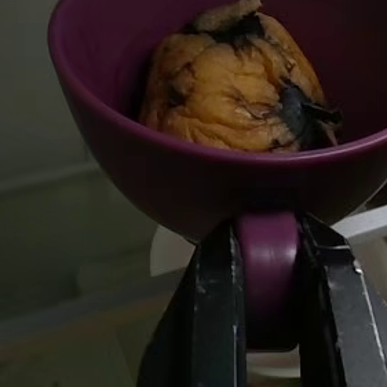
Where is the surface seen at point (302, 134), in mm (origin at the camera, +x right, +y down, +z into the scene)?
(28, -15, 144)

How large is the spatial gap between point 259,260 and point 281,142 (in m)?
0.054

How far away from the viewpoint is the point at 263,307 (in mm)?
95

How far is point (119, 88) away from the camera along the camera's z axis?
161 mm

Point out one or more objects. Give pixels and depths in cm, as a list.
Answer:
- purple bowl (248,180): 10.3 cm

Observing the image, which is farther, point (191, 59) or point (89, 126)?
point (191, 59)

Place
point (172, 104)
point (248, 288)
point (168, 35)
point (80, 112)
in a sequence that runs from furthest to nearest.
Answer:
point (168, 35) → point (172, 104) → point (80, 112) → point (248, 288)

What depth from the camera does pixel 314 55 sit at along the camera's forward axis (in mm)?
175

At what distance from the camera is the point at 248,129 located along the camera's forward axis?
0.140 metres

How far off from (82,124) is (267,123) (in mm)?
47

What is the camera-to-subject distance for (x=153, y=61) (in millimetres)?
159

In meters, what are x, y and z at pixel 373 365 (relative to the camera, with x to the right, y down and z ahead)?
(0.022, 0.021, 0.068)

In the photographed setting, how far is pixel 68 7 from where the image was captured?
0.441 feet

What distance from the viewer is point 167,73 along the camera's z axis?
5.96 inches

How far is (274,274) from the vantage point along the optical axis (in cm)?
9.5

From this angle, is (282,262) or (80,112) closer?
(282,262)

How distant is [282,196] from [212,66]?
52mm

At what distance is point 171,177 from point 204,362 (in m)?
0.046
